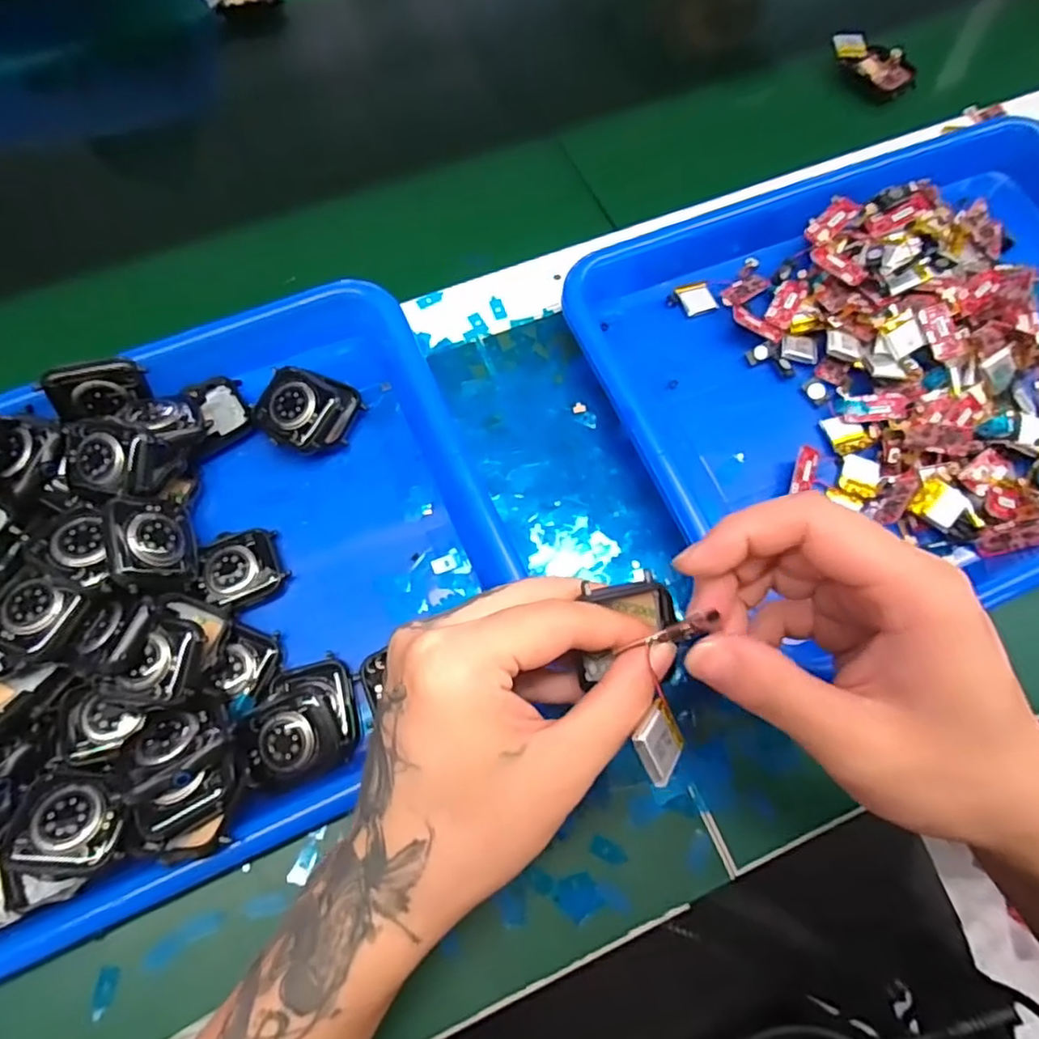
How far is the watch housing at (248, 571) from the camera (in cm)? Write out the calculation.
Endpoints: (198, 574), (290, 574)
True size ≈ 4.5 cm
Size in pixels = 290 - 198 = 92 px
Focal length ≈ 630 px
Depth = focal length × true size / size in pixels = 630 × 4.5 / 92 = 30.8 cm
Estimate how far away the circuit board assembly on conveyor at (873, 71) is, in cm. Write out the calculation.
Endpoints: (839, 67), (915, 67)
True size ≈ 5.4 cm
Size in pixels = 915 - 839 = 76 px
Depth = focal length × true size / size in pixels = 630 × 5.4 / 76 = 44.8 cm
